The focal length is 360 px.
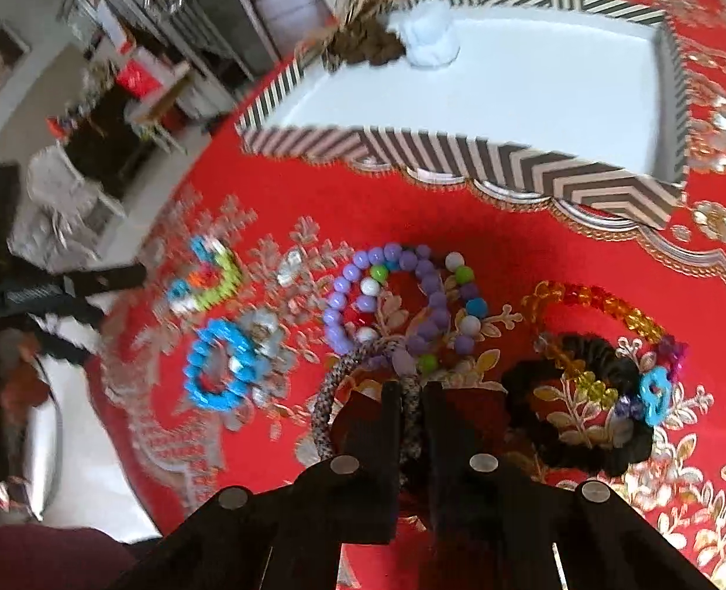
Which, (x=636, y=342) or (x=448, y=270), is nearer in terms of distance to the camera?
(x=636, y=342)

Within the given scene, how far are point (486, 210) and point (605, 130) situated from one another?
99mm

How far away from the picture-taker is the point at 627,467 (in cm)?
9.7

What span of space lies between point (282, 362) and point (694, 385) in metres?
0.214

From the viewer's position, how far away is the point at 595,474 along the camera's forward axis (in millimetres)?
107

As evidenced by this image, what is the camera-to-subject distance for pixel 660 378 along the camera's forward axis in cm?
10.0

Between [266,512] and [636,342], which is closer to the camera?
[266,512]

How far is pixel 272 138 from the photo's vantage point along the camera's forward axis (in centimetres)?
26.4

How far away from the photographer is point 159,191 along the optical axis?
2.254 m

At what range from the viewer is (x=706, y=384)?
10.0cm

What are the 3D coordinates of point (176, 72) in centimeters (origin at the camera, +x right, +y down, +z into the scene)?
(-136.9, -156.1, 195.5)

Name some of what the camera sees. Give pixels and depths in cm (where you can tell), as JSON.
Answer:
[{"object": "striped tray", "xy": [458, 161], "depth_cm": 18.3}, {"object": "purple bracelet", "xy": [400, 296]}, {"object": "speckled bracelet", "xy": [330, 390]}]

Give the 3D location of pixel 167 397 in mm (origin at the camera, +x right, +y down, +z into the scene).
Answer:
(-151, 76, 238)

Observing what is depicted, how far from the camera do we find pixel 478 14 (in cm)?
26.6

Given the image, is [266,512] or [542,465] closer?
[266,512]

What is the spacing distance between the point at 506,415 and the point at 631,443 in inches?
2.15

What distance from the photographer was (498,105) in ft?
0.695

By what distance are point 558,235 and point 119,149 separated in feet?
11.437
